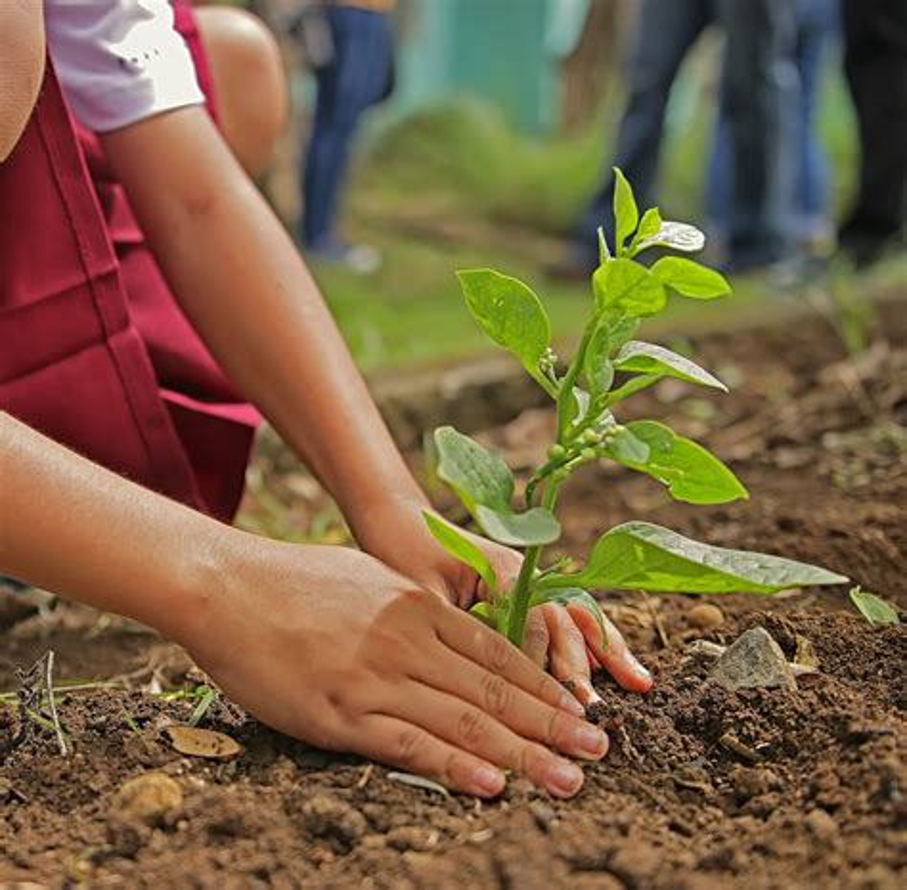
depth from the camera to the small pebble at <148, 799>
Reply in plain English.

Looking through the camera, the small pebble at <148, 799> is about 93.5 centimeters away.

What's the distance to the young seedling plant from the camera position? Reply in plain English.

From the lens, the young seedling plant is about 93.7 centimeters away.

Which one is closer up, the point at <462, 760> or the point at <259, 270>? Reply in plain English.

Comparing how far the point at <462, 760> and the point at <259, 270> are from the camera, the nearer is the point at <462, 760>.

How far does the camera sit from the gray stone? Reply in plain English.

From where the picture was taken, the gray stone is about 103.1 centimeters away.

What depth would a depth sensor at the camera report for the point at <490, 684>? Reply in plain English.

In this image, the depth of the point at <490, 684> is roughly 95.3 centimeters.

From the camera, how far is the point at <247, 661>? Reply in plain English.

From the lens, the point at <247, 661> is about 95.0 centimeters away.

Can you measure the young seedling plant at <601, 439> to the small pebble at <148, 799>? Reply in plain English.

As the crow flies, the young seedling plant at <601, 439> to the small pebble at <148, 799> is 23.0 centimeters.

